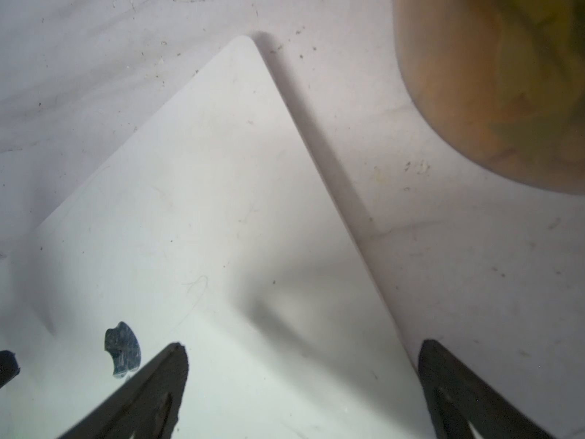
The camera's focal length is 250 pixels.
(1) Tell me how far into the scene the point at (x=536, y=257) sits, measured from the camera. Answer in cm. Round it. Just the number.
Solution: 9
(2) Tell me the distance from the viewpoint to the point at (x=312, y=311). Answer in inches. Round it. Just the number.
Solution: 5
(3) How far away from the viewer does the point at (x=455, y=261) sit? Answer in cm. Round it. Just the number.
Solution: 10
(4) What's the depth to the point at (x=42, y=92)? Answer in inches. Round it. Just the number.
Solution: 8
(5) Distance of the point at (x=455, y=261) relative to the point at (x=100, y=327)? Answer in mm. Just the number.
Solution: 205
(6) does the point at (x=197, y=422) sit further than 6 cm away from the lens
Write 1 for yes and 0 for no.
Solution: 1
